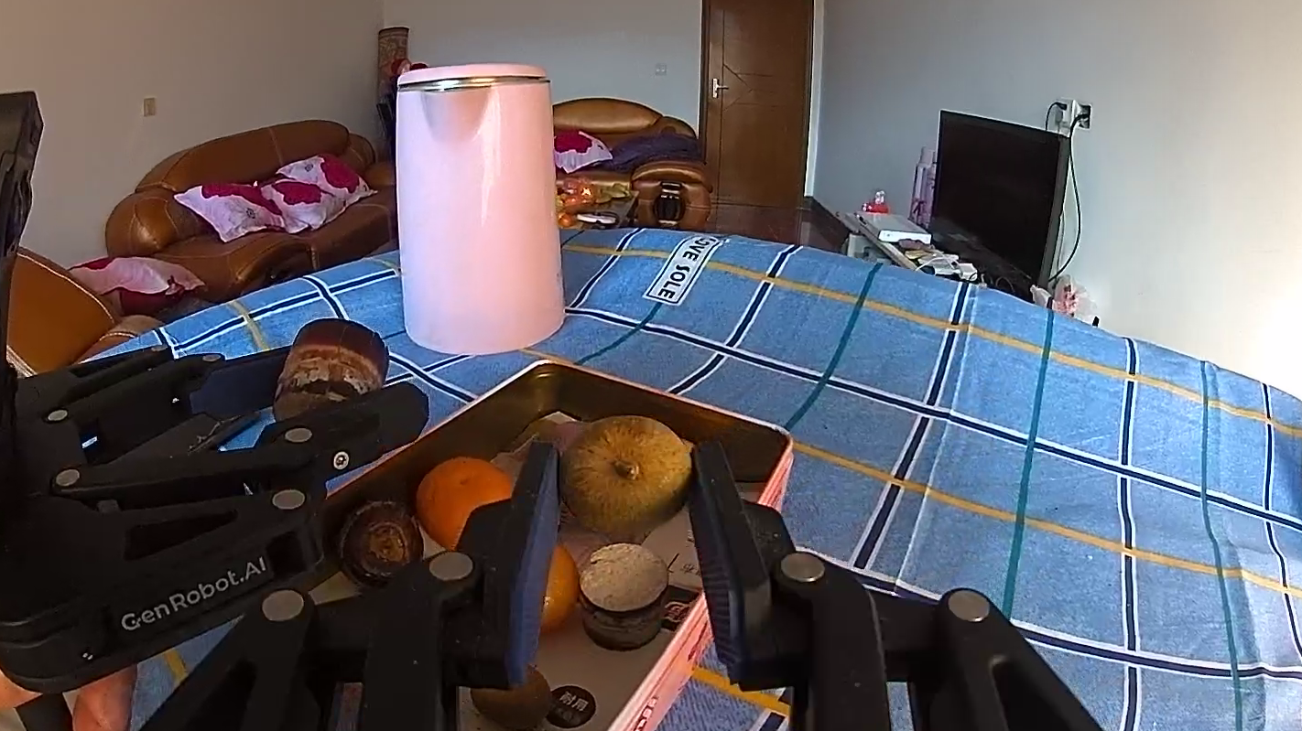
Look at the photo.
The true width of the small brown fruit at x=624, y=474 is 2.7 centimetres.
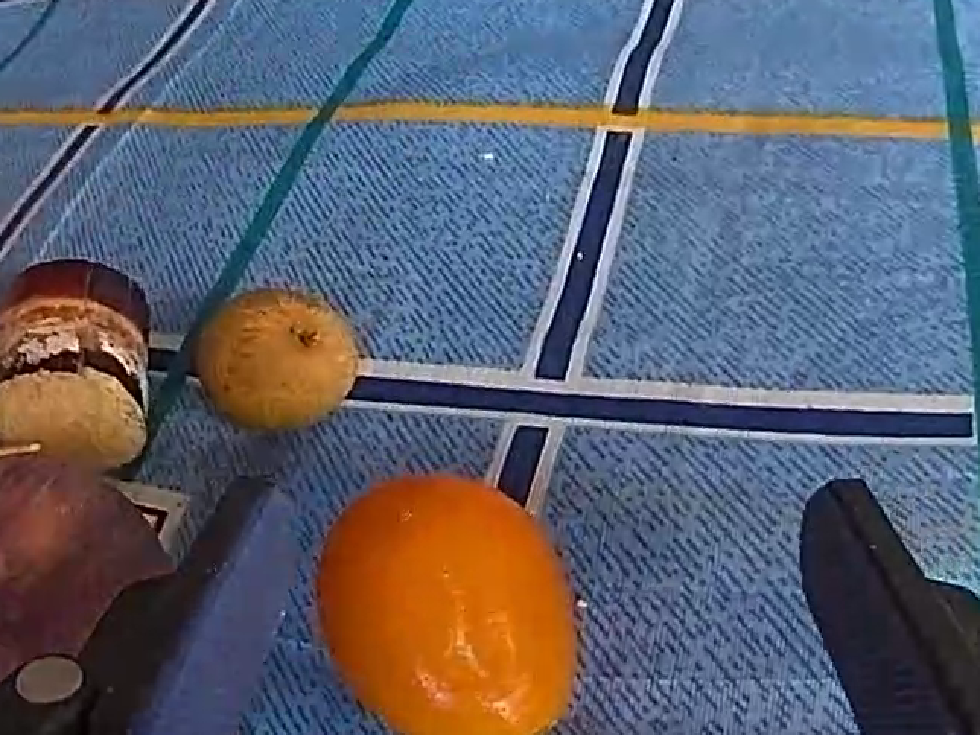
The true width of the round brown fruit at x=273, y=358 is 2.9 centimetres.
